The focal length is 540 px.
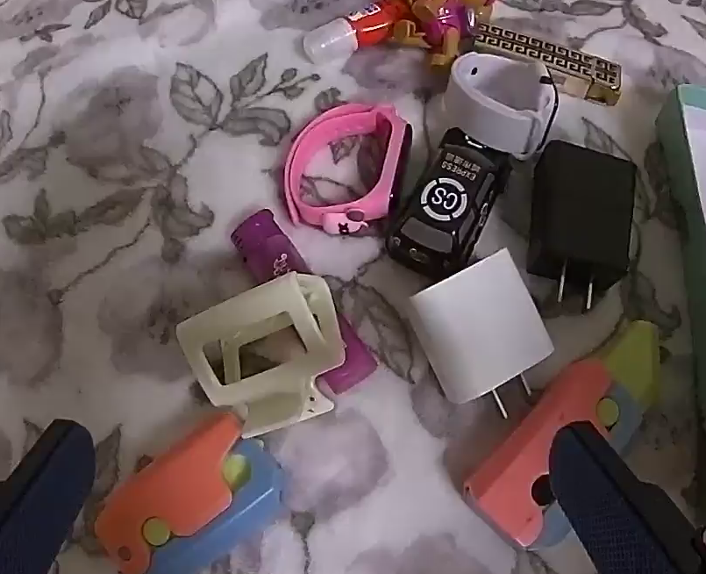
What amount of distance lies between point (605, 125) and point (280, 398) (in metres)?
0.204

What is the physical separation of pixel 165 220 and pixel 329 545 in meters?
0.153

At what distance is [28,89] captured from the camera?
0.841ft

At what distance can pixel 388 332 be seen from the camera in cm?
20.9

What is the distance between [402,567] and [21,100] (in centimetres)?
30.8

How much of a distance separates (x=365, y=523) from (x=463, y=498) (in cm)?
3.7

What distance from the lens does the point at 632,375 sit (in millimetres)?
186

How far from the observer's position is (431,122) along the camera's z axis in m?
0.244

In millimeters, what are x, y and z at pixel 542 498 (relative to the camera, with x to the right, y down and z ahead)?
(65, 72, 167)

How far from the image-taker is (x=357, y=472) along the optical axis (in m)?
0.190

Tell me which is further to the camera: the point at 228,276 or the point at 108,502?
the point at 228,276

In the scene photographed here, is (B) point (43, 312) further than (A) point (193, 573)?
Yes

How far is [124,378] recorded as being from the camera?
20.3 centimetres

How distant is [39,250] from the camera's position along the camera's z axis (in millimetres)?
224

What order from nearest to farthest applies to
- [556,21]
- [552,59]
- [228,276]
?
[228,276]
[552,59]
[556,21]

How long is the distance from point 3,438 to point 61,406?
0.035m

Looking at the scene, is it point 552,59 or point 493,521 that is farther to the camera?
point 552,59

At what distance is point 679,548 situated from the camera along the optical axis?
66 mm

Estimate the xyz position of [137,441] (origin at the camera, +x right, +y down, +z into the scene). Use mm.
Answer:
(-84, 61, 194)

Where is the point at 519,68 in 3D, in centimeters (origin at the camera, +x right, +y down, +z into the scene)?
(8.2, -10.4, 23.6)

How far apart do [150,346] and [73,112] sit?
145mm

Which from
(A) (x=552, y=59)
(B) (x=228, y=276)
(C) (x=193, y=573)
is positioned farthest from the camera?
(A) (x=552, y=59)

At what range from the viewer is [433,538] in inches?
7.09
